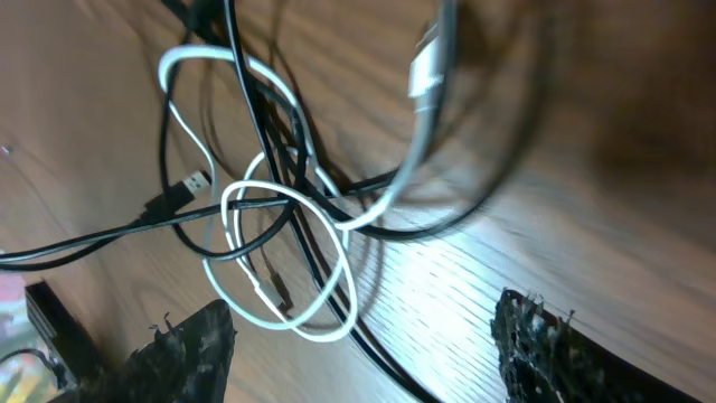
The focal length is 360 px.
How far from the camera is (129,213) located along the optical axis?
31.2 cm

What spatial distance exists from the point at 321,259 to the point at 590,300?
122 mm

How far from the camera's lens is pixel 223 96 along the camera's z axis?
8.38 inches

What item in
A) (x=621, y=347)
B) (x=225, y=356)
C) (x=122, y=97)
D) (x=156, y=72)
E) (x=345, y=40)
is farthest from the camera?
(x=122, y=97)

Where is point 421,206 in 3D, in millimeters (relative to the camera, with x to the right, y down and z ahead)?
(29, 3, 156)

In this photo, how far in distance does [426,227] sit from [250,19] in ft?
0.459

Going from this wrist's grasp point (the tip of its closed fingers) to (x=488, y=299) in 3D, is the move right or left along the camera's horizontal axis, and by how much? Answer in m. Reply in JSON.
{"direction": "right", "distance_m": 0.055}

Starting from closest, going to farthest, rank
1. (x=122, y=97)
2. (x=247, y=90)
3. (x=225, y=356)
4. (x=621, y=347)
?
(x=225, y=356) → (x=621, y=347) → (x=247, y=90) → (x=122, y=97)

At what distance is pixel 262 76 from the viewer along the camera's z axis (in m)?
0.192

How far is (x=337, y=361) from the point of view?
0.675 ft

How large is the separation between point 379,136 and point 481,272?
72mm

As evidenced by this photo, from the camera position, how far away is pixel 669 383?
119 mm

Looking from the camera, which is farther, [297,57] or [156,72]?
[156,72]

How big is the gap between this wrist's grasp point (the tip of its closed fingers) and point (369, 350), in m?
0.104

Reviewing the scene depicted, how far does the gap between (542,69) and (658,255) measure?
2.76 inches

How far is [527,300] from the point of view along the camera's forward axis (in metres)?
0.139

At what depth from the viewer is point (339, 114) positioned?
170 mm

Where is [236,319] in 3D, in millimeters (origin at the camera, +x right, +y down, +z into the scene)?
(-83, 84, 254)

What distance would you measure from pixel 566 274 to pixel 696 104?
6.4 cm

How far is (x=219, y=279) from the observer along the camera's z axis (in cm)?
25.5

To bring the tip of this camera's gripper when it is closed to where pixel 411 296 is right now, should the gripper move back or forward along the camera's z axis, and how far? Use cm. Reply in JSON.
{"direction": "forward", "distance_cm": 7.4}

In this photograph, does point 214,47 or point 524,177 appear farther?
point 214,47

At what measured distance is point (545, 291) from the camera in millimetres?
135

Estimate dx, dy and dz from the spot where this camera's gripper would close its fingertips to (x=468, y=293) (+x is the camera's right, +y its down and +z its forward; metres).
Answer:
(0.048, 0.005, 0.058)

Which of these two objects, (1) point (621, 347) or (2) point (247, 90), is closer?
(1) point (621, 347)

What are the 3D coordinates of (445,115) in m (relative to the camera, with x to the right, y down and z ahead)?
(0.036, -0.033, 0.142)

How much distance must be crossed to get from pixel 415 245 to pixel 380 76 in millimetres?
75
